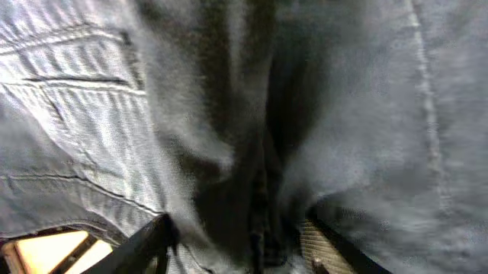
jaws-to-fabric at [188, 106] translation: Left: 1.5 cm / up: 5.0 cm / back: 0.5 cm
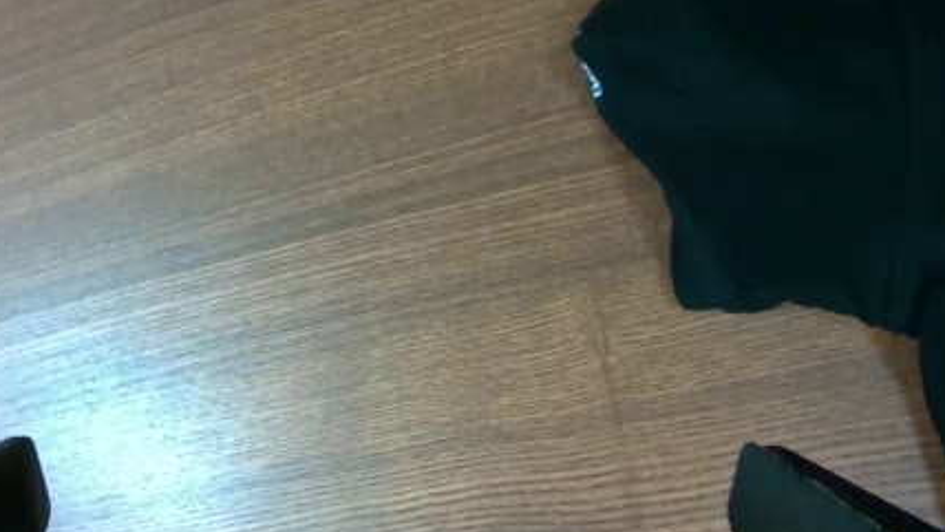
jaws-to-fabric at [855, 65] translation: Right: 16.2 cm / up: 1.3 cm / forward: 18.6 cm
